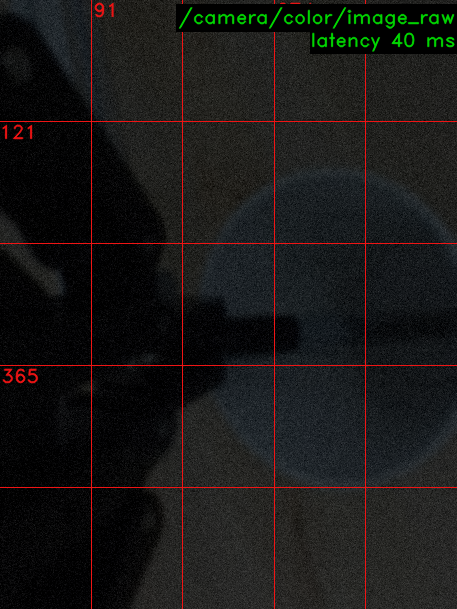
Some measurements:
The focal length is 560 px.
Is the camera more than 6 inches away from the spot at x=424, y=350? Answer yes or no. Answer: Yes.
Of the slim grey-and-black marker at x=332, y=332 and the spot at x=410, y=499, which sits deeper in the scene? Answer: The spot at x=410, y=499.
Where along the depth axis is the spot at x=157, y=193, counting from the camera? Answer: About 12.7 inches.
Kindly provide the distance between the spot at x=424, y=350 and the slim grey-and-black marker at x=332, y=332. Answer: About 3.2 inches.
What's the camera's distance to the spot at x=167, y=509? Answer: About 12.8 inches.
